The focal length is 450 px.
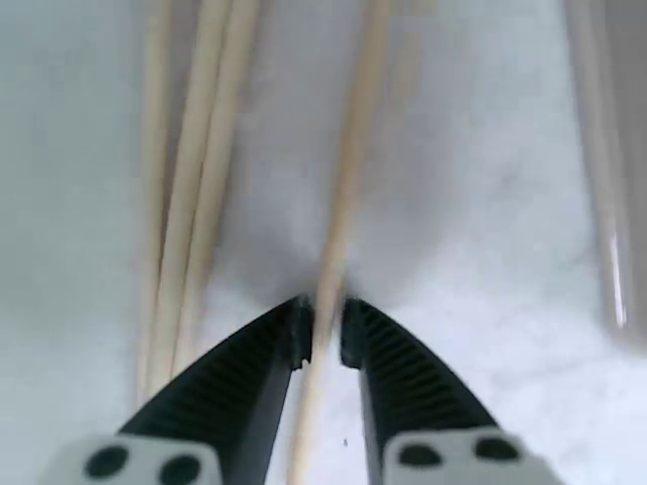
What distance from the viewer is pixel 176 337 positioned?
14.0 cm

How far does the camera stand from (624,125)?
117 millimetres

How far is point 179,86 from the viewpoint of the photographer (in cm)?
11.7

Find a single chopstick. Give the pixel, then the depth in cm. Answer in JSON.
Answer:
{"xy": [350, 191], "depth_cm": 12.6}

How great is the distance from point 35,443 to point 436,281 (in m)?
0.14

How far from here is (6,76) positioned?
11.4cm

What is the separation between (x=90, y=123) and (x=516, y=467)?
0.12 metres

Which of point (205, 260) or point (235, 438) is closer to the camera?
point (235, 438)

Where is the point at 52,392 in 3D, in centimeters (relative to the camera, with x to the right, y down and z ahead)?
(-9.2, 4.9, 14.9)

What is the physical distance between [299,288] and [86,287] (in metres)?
0.06

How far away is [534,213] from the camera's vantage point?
126 millimetres

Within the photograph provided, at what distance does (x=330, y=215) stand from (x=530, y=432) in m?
0.10

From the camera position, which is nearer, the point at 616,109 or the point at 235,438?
the point at 235,438

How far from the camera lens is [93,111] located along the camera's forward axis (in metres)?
0.12

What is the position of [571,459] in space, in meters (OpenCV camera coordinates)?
(0.081, 0.074, 0.156)

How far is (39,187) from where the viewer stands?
124 mm

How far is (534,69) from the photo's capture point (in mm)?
113

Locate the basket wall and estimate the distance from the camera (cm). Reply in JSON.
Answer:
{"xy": [607, 151], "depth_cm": 12.0}
